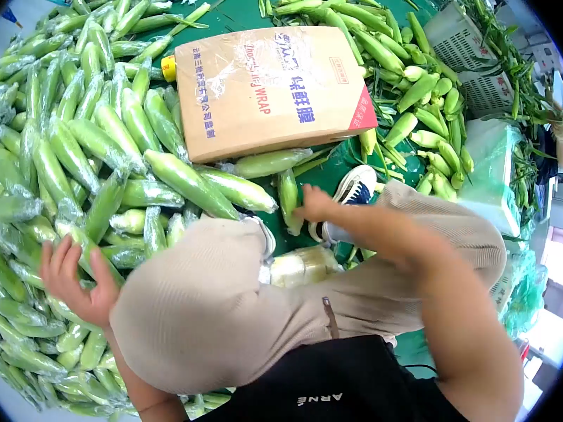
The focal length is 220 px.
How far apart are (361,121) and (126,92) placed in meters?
0.554

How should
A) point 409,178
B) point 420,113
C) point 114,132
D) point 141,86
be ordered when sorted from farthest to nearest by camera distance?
1. point 409,178
2. point 420,113
3. point 141,86
4. point 114,132

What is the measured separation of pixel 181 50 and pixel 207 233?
0.423 metres

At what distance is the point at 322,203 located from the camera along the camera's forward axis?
1.517 feet

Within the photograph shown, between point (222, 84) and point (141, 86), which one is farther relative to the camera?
point (141, 86)

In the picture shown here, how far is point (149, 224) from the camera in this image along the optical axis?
37.0 centimetres

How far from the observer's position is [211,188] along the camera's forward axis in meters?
0.426

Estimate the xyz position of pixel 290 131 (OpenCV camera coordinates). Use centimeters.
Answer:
(2.0, -16.3, 42.4)

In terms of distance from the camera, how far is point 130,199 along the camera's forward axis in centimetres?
35.7

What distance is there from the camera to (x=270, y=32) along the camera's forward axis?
0.379 metres

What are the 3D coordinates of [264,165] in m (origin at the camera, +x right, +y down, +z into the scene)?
(-0.043, -0.112, 0.529)

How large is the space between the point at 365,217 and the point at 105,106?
0.585 metres

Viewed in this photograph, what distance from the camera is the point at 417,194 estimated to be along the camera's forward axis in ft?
1.399

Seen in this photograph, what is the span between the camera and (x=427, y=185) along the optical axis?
66.8 centimetres

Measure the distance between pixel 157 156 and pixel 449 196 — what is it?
1011 mm

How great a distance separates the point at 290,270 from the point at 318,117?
0.373m

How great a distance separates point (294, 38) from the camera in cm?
39.2

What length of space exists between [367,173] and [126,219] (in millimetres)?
635

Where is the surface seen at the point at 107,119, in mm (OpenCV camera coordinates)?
(-377, -203, 327)

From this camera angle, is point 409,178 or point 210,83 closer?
point 210,83

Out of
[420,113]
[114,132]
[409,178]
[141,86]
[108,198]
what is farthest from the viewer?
[409,178]

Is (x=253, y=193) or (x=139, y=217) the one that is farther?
(x=253, y=193)

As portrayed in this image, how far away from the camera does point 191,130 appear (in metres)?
0.384
